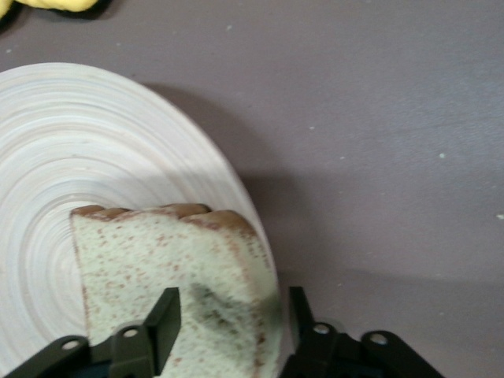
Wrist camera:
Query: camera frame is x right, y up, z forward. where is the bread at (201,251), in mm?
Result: [-26, -30, 151]
